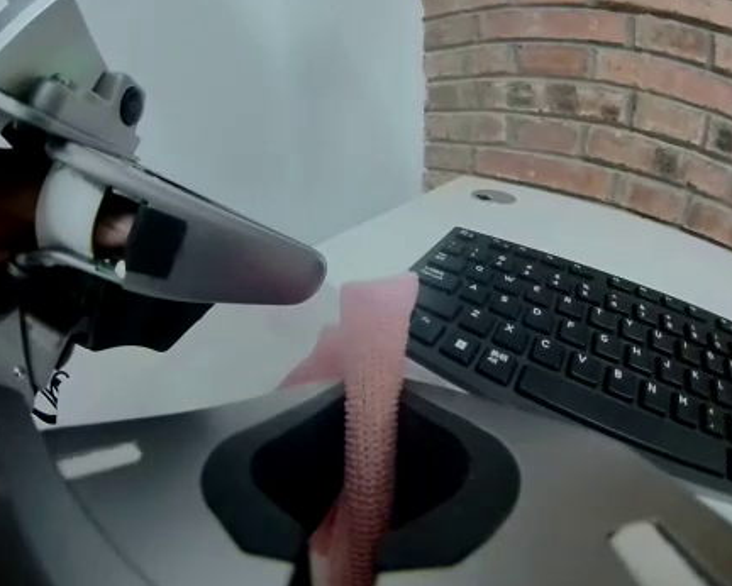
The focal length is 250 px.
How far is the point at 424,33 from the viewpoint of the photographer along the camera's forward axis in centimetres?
32.1

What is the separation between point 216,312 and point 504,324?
0.20m

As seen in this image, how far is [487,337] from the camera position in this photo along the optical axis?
12.1 cm

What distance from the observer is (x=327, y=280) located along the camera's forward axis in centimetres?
21.0

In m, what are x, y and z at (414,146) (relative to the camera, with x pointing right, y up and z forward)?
(0.098, 0.296, 0.459)

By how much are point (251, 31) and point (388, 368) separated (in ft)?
1.32

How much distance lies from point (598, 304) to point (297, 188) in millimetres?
377

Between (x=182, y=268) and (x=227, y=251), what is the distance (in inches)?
0.58

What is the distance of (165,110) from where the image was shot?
20.9 centimetres

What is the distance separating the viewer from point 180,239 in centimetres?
6.2

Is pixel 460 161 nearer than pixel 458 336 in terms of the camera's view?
No

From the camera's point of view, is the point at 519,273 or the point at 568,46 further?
the point at 568,46

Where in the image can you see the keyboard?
(658,373)

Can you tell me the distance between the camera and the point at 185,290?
0.07 metres

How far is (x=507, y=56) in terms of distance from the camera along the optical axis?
26.7cm

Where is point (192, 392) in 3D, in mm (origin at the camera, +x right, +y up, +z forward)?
(-101, -61, 133)

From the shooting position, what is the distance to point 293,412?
7.4cm

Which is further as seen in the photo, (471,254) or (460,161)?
(460,161)
